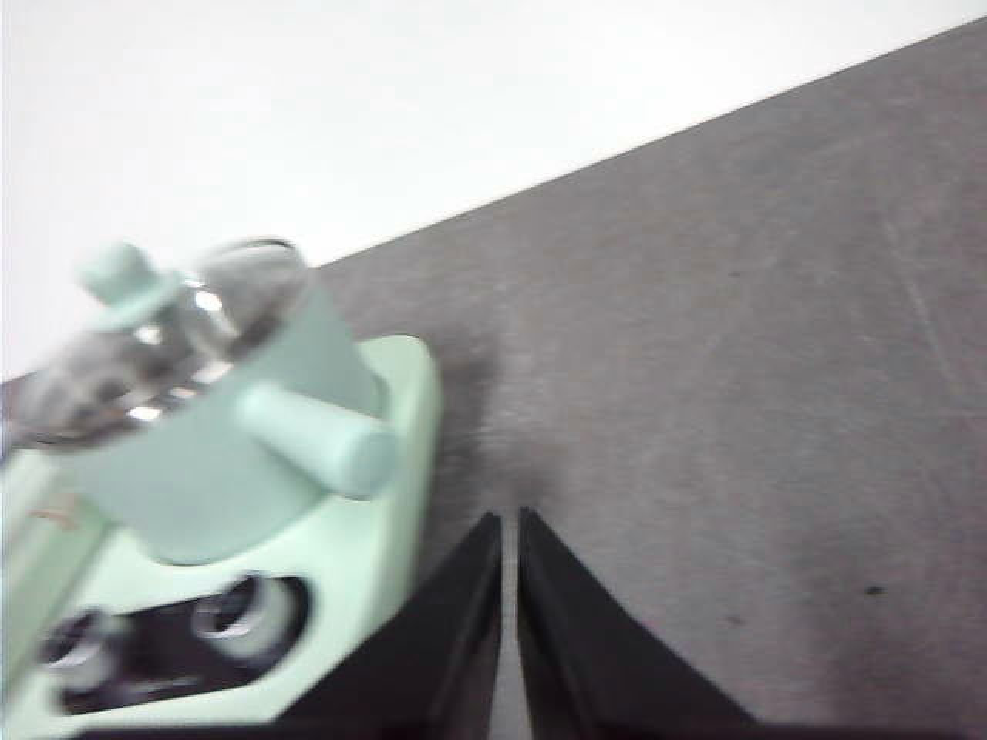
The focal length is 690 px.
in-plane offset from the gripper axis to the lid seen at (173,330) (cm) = 15.7 left, 3.0 down
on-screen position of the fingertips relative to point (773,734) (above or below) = above
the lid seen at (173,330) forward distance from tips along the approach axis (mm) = 209
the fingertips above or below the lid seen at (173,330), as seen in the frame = below
